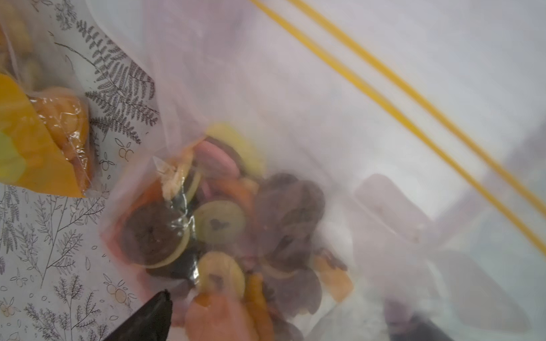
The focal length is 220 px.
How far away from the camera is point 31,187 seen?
0.543ft

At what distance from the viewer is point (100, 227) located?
0.617ft

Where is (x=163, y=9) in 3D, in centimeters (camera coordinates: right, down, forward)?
(-6.9, -9.6, 14.6)

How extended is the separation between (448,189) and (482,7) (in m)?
0.085

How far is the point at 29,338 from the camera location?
9.12 inches

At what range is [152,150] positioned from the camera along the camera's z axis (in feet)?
0.546

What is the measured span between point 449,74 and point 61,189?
0.840 ft

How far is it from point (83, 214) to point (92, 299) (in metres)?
0.076

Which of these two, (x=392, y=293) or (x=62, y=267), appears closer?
(x=392, y=293)

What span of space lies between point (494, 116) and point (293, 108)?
0.339ft

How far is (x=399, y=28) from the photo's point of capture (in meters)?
0.115

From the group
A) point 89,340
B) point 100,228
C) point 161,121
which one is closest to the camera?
point 161,121

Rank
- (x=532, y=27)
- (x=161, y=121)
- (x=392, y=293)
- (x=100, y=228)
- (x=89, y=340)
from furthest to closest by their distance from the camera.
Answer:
(x=89, y=340) → (x=100, y=228) → (x=161, y=121) → (x=392, y=293) → (x=532, y=27)

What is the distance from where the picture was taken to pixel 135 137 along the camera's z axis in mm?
167

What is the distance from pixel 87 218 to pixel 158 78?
0.417ft

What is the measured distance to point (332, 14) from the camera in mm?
122

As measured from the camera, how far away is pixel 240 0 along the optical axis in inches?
5.21

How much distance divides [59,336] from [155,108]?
0.773 feet

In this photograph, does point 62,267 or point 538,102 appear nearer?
point 538,102

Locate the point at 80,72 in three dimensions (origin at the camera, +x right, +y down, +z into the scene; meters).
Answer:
(-0.140, -0.067, 0.169)

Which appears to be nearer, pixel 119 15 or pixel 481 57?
pixel 481 57

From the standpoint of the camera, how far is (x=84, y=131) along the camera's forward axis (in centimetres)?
16.0

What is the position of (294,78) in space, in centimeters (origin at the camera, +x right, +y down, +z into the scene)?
(1.3, -5.0, 13.2)
